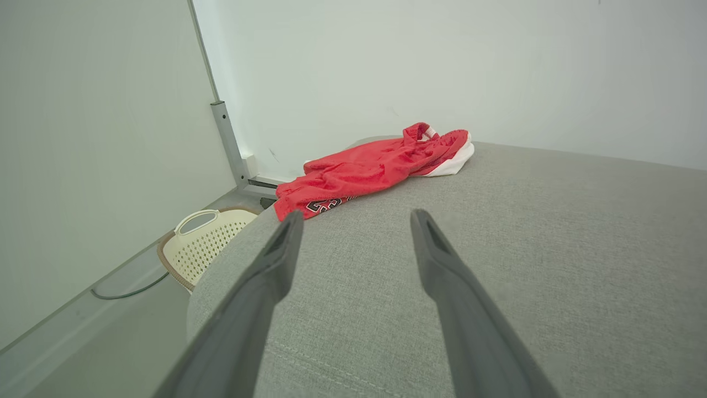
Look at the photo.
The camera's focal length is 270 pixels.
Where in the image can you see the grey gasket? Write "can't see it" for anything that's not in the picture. can't see it
